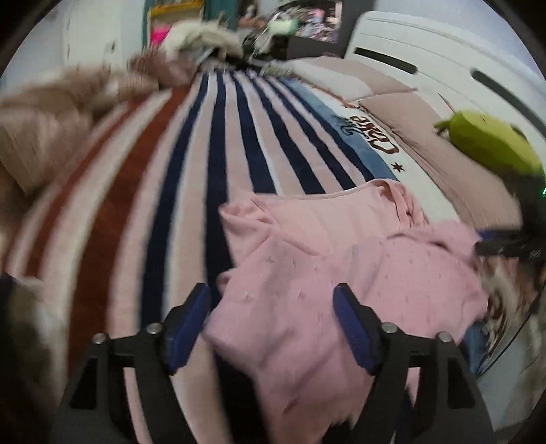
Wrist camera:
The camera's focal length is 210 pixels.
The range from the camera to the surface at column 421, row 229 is 209 millimeters.
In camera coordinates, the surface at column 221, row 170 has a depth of 312 millimeters.
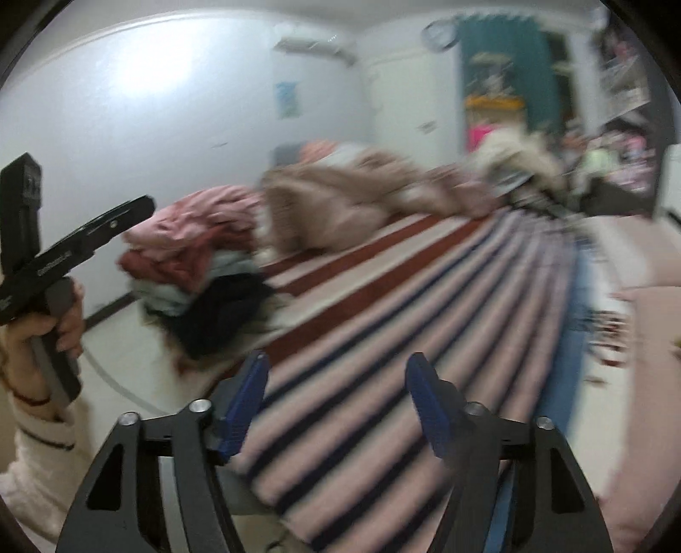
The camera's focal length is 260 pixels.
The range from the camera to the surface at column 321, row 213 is 721 millimeters.
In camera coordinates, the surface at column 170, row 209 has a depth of 408 millimeters.
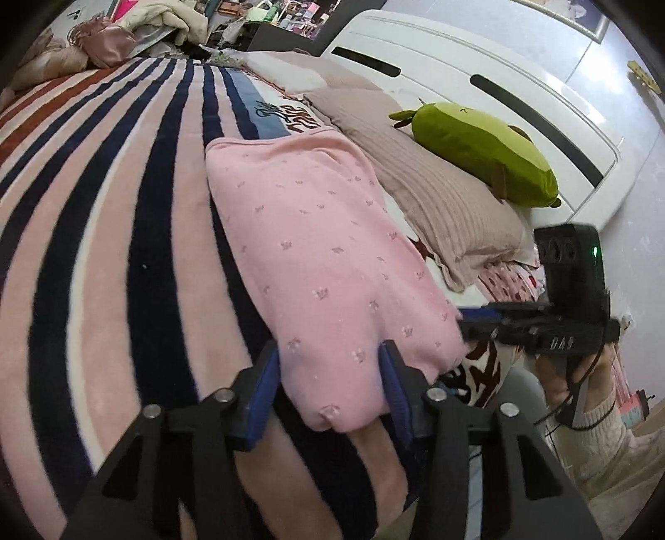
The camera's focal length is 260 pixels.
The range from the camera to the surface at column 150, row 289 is 124 millimeters.
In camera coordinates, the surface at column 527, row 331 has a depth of 142 millimeters.
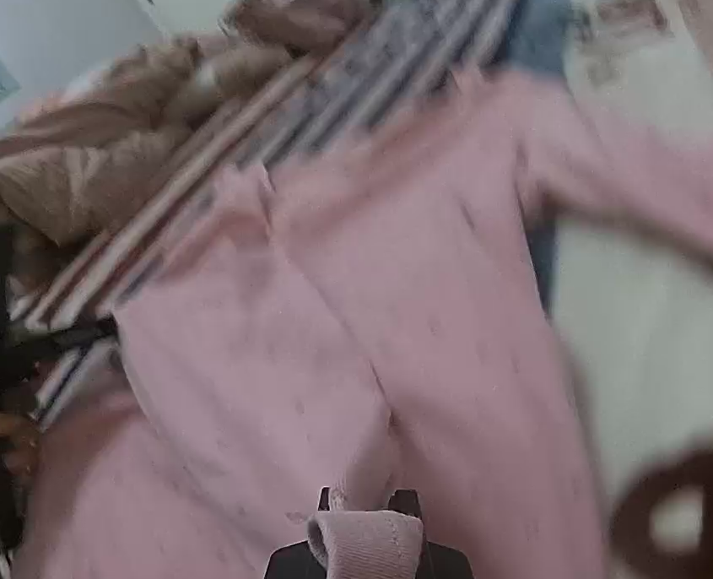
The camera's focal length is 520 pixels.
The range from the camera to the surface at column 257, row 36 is 1067 millimeters.
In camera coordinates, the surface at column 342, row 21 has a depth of 1072 millimeters.
